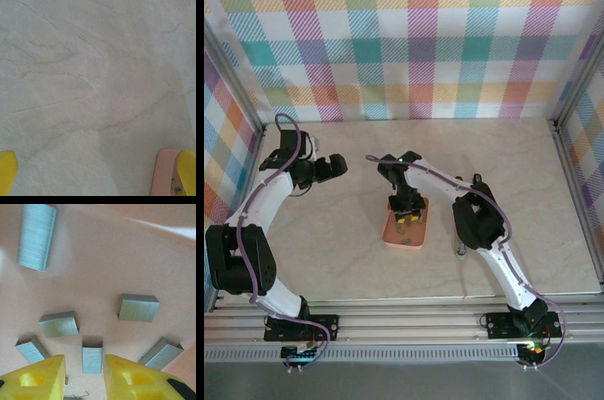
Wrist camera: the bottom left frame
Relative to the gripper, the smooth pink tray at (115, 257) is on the right.
